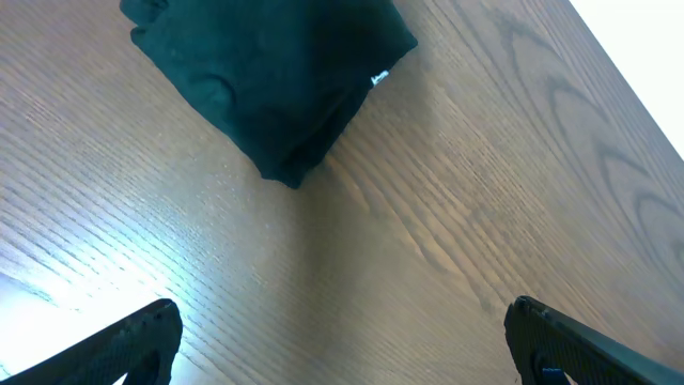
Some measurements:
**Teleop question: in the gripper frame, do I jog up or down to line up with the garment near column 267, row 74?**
up

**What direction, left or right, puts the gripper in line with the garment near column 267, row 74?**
left

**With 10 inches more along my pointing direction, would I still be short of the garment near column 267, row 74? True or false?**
false

